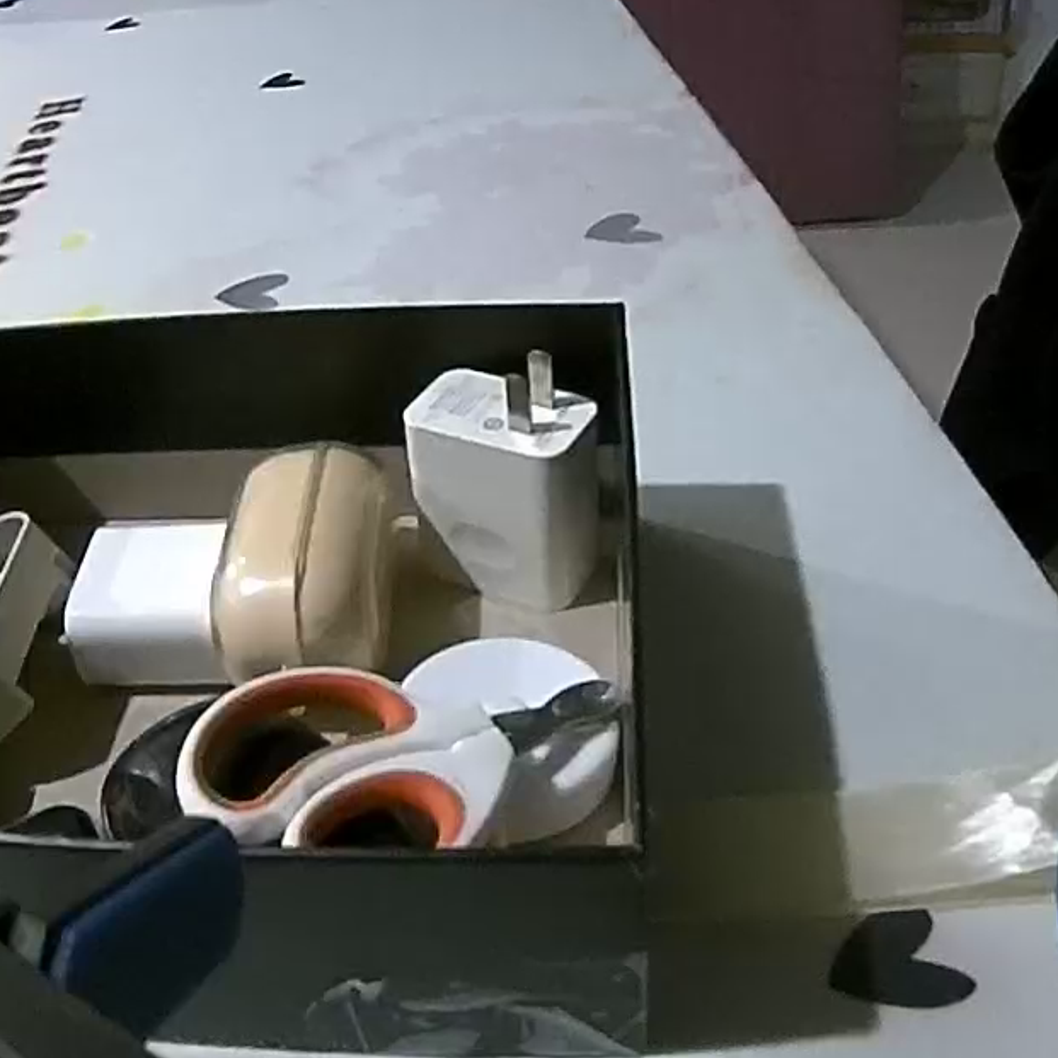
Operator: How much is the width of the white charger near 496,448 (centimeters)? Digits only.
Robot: 4.8
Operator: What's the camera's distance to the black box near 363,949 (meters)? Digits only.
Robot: 0.201
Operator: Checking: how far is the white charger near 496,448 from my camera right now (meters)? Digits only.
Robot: 0.300
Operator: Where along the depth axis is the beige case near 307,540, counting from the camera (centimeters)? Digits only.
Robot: 28.2
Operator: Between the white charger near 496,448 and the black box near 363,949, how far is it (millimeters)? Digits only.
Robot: 133
